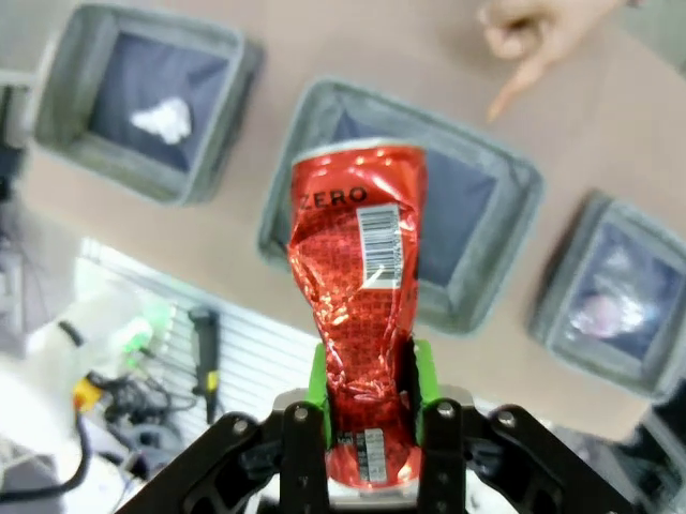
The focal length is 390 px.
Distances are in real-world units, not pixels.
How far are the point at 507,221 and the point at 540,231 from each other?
69mm

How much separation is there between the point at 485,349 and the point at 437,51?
40.5cm

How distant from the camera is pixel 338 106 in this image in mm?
444

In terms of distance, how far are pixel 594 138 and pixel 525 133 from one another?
4.20 inches

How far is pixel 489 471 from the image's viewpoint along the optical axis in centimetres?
9.5

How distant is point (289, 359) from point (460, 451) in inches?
25.70

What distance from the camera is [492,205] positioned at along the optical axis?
18.32 inches

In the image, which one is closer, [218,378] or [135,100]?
[135,100]

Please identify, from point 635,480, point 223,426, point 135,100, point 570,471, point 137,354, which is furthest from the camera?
point 635,480

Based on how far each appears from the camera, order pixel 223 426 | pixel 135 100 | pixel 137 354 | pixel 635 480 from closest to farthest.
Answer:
pixel 223 426 < pixel 135 100 < pixel 137 354 < pixel 635 480

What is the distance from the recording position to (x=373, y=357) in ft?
0.376

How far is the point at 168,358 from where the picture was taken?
0.725m

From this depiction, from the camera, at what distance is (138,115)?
47.2 centimetres

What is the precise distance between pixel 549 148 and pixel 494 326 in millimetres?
253

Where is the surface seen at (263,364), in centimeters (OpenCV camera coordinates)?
(-14.8, 18.7, 72.4)

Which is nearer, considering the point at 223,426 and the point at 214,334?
the point at 223,426

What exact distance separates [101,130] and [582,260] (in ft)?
2.215

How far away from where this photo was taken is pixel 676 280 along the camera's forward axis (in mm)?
461

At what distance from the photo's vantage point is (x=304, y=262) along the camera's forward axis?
119 millimetres

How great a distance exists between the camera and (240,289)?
0.533 m

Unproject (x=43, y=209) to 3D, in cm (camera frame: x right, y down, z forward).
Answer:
(-50.5, -9.7, 52.8)

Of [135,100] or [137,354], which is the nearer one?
[135,100]

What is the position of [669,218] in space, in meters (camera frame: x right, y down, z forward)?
(0.502, -0.072, 0.447)
